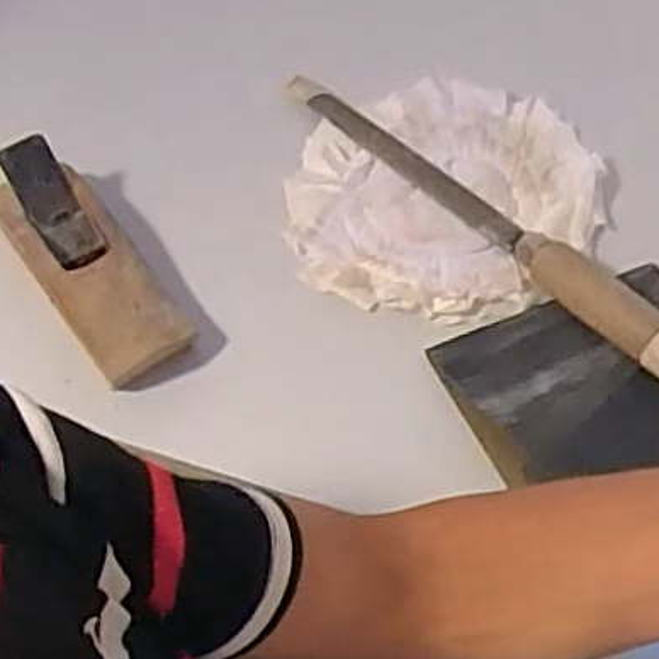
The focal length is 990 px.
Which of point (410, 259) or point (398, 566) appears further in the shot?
point (410, 259)

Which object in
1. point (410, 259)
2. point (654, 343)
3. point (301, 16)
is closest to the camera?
point (654, 343)

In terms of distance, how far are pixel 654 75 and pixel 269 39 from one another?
39.3cm

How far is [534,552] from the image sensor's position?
0.376m

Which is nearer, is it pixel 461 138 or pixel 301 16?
pixel 461 138

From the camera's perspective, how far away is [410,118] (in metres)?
0.625

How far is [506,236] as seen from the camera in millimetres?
555

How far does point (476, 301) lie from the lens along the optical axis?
535 mm

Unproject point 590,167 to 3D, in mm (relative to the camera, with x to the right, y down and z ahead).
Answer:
(149, -92, 581)

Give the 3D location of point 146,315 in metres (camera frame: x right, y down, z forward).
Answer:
(-0.095, -0.007, 0.514)

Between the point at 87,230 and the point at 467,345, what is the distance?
0.223 m

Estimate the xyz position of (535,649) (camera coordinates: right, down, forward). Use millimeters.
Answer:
(81, 125, 382)

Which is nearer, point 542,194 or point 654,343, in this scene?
point 654,343

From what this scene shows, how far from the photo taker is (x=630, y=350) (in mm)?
501

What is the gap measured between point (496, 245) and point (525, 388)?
0.302 feet

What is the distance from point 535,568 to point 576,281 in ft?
0.635

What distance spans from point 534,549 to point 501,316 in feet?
0.598

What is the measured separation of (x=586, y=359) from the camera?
1.679 feet

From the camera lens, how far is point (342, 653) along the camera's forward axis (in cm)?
38.8

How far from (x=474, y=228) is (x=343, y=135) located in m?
0.106

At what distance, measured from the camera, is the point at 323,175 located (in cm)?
59.4

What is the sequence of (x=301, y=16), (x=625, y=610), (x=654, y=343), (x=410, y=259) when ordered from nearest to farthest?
1. (x=625, y=610)
2. (x=654, y=343)
3. (x=410, y=259)
4. (x=301, y=16)

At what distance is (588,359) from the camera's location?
512mm
